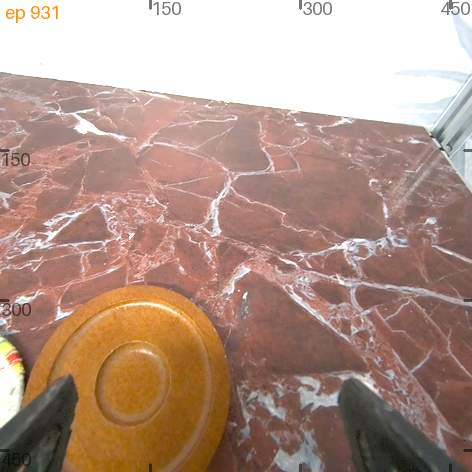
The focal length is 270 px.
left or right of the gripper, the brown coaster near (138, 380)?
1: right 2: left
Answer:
2
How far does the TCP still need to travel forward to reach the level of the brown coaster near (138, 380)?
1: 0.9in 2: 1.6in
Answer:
2
